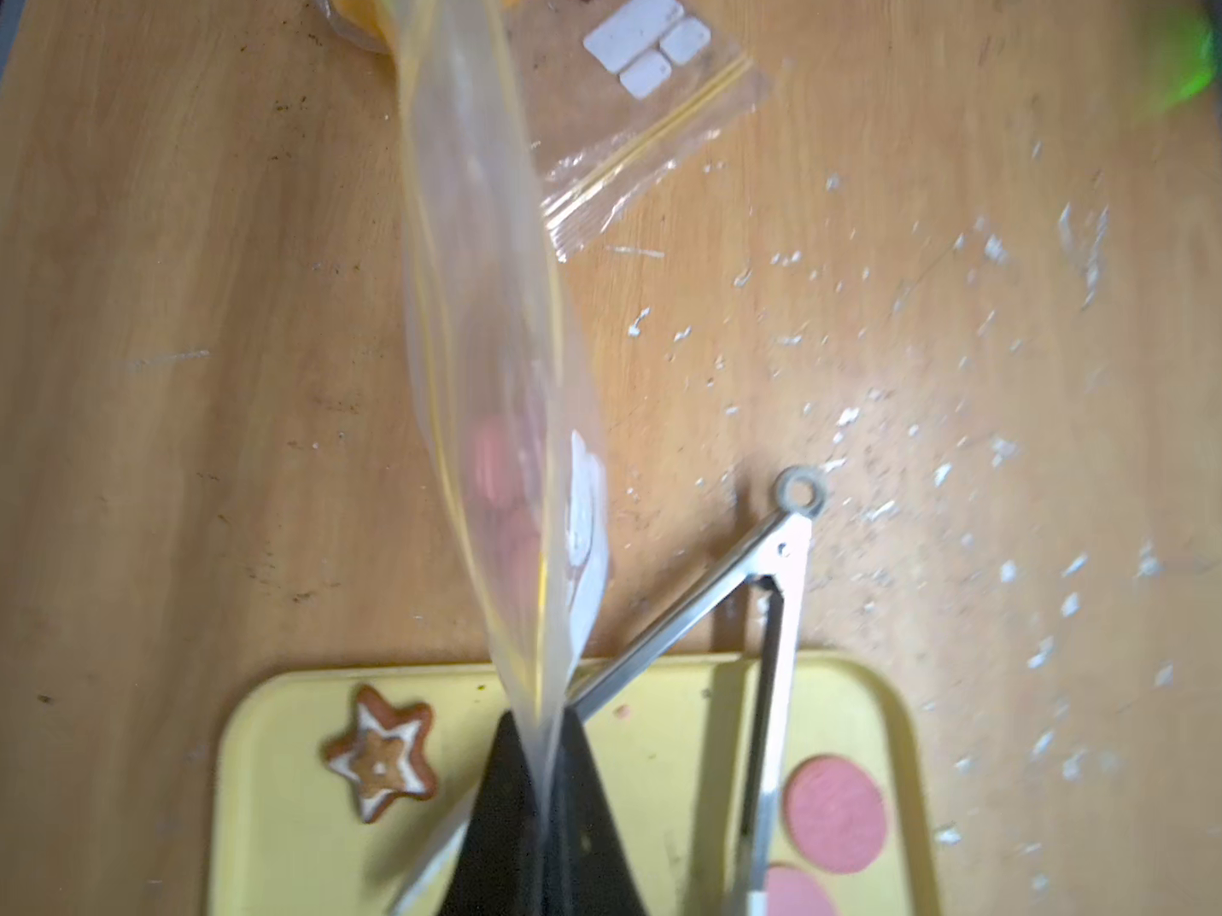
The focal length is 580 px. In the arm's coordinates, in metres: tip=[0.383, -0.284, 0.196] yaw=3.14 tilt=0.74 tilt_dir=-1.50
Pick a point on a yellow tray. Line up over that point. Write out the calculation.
Yellow tray: at (297, 860)
Spot straight below the gripper: (556, 635)
Error right in the image ≈ -0.117 m
Error up in the image ≈ -0.088 m
Image right, in the arm's axes = (cos(yaw), sin(yaw)) = (cos(3.14), sin(3.14)) = (-1.000, 0.002)
Image up, in the arm's axes = (-sin(yaw), cos(yaw)) = (-0.002, -1.000)
Move = error right * image right + error up * image up = -0.117 * (-1.000, 0.002) + (-0.088) * (-0.002, -1.000) = (0.117, 0.088) m
Target = tip + move = (0.383, -0.284) + (0.117, 0.088) = (0.500, -0.196) m
Distance to move = sqrt(0.117^2 + 0.088^2) = 0.146 m
Lined up before moving (within 0.02 m)? 0.146 >= 0.02, so no
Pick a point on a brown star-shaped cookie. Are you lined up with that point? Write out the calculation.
Brown star-shaped cookie: at (377, 757)
Spot straight below the gripper: (556, 635)
Error right in the image ≈ -0.082 m
Error up in the image ≈ -0.047 m
Image right, in the arm's axes = (cos(yaw), sin(yaw)) = (cos(3.14), sin(3.14)) = (-1.000, 0.002)
Image up, in the arm's axes = (-sin(yaw), cos(yaw)) = (-0.002, -1.000)
Move = error right * image right + error up * image up = -0.082 * (-1.000, 0.002) + (-0.047) * (-0.002, -1.000) = (0.082, 0.047) m
Target = tip + move = (0.383, -0.284) + (0.082, 0.047) = (0.465, -0.237) m
Distance to move = sqrt(0.082^2 + 0.047^2) = 0.095 m
Lined up (within 0.02 m)? 0.095 >= 0.02, so no
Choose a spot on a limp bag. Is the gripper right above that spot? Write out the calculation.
Limp bag: at (633, 78)
Spot straight below the gripper: (556, 635)
Error right in the image ≈ 0.049 m
Error up in the image ≈ 0.282 m
Image right, in the arm's axes = (cos(yaw), sin(yaw)) = (cos(3.14), sin(3.14)) = (-1.000, 0.002)
Image up, in the arm's axes = (-sin(yaw), cos(yaw)) = (-0.002, -1.000)
Move = error right * image right + error up * image up = 0.049 * (-1.000, 0.002) + 0.282 * (-0.002, -1.000) = (-0.050, -0.282) m
Target = tip + move = (0.383, -0.284) + (-0.050, -0.282) = (0.333, -0.566) m
Distance to move = sqrt((-0.050)^2 + (-0.282)^2) = 0.286 m
Lined up (within 0.02 m)? 0.286 >= 0.02, so no
